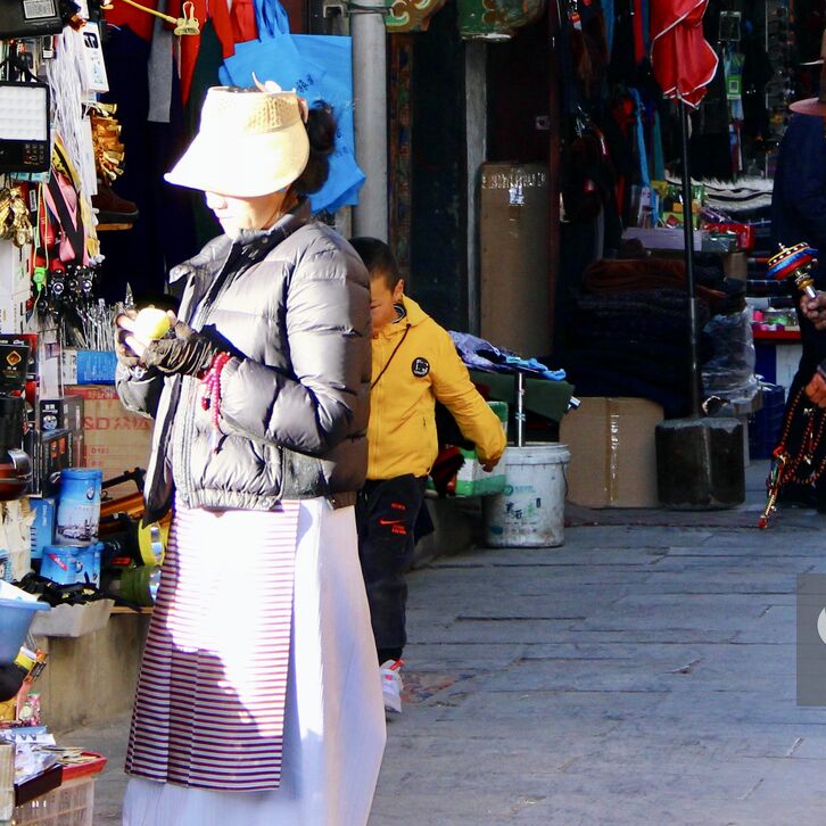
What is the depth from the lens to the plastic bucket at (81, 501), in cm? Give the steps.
Opposite edges: (81, 468), (75, 544)
Real span across the line of sight ~ 20.7 cm
Span in the image = sqrt((81 - 75)**2 + (544 - 468)**2) = 76 px
Focal length ~ 3980 px
Depth = focal length * real span / span in the image = 3980 * 20.7 / 76 = 1084.0 cm
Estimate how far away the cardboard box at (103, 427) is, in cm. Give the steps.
Opposite edges: (108, 386), (108, 480)
Real span across the line of sight ~ 27.8 cm
Span in the image = 480 - 386 = 94 px
Depth = focal length * real span / span in the image = 3980 * 27.8 / 94 = 1177.1 cm
